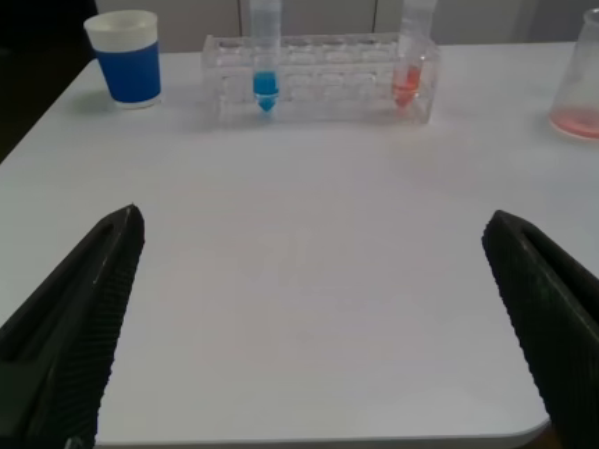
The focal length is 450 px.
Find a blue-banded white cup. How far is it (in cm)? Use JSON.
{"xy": [122, 36], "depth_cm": 46.5}
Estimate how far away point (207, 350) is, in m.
0.269
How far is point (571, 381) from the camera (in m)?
0.078
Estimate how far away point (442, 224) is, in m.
0.354
